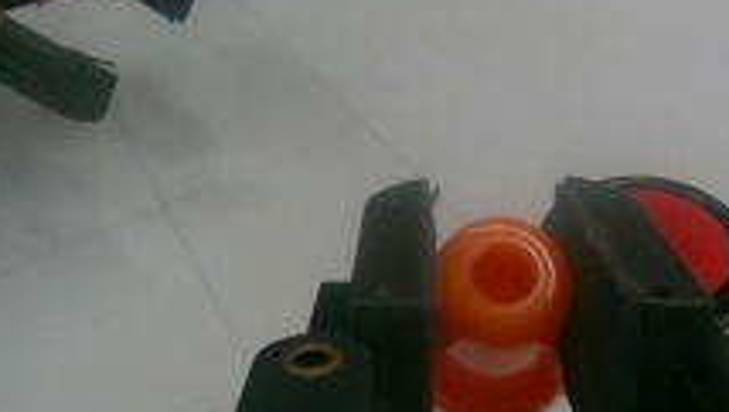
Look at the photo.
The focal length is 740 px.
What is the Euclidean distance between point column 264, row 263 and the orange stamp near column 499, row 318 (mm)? approximately 192 millimetres
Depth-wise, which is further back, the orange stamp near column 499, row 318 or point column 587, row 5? point column 587, row 5
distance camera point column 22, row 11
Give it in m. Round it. approximately 0.47 metres
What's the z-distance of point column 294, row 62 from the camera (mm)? approximately 381 millimetres
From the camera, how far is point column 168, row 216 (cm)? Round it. approximately 30 centimetres
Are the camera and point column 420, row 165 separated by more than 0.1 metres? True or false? true
